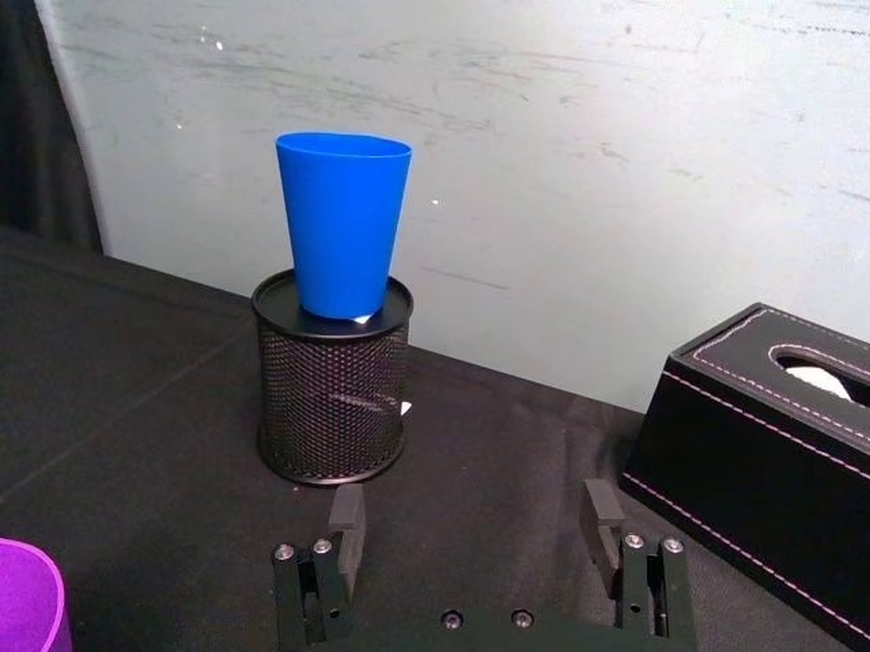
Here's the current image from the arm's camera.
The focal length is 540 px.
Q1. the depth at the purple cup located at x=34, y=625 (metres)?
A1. Around 0.168m

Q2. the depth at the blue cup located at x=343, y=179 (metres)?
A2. Around 0.226m

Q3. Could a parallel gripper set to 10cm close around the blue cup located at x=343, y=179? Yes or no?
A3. Yes

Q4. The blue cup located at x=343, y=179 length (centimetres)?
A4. Around 9.5cm

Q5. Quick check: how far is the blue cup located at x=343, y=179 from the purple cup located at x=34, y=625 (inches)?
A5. Around 7.4in

